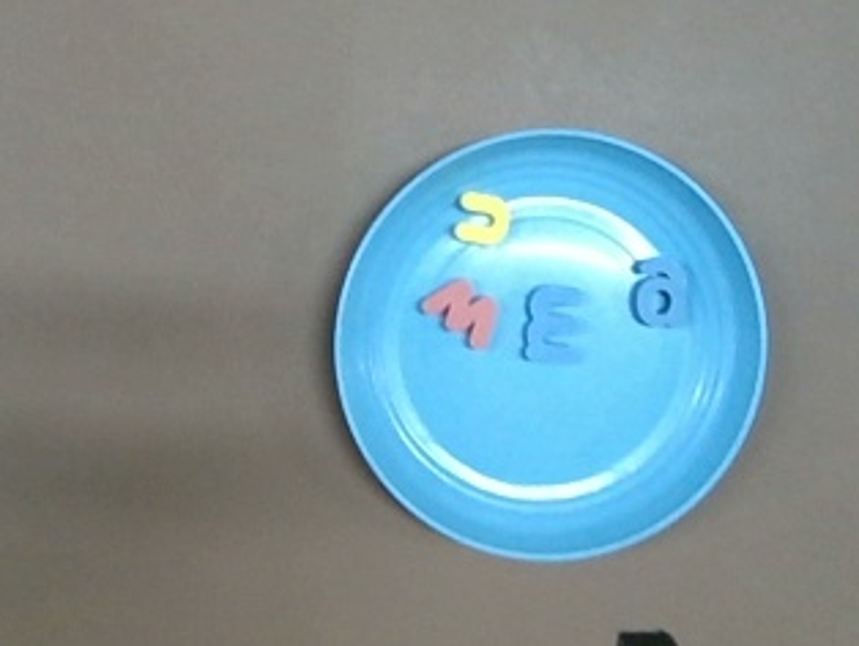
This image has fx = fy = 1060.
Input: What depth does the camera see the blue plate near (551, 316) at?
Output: Approximately 496 millimetres
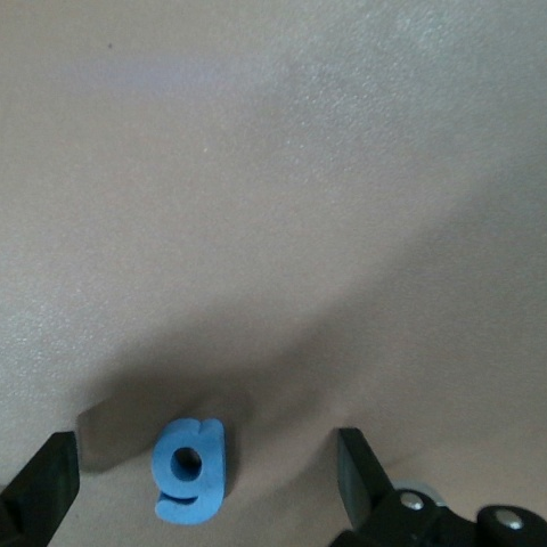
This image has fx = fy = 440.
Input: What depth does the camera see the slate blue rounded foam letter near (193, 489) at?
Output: Approximately 144 millimetres
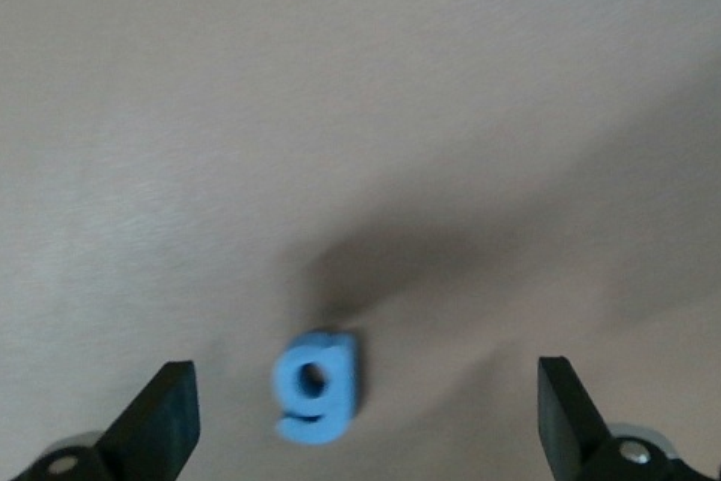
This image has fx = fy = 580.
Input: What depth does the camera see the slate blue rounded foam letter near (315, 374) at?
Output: Approximately 184 millimetres
